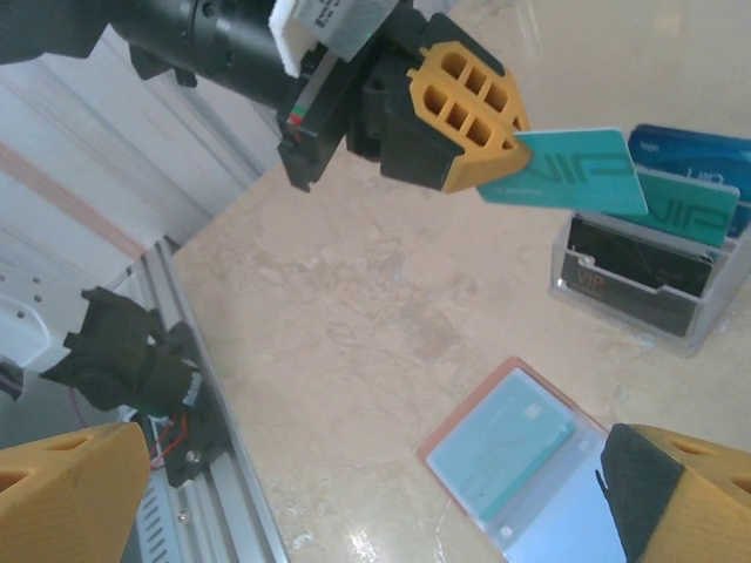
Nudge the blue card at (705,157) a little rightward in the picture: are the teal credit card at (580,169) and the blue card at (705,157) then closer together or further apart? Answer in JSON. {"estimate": "further apart"}
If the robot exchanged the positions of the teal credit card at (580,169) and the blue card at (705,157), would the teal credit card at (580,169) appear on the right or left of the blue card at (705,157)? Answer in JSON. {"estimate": "right"}
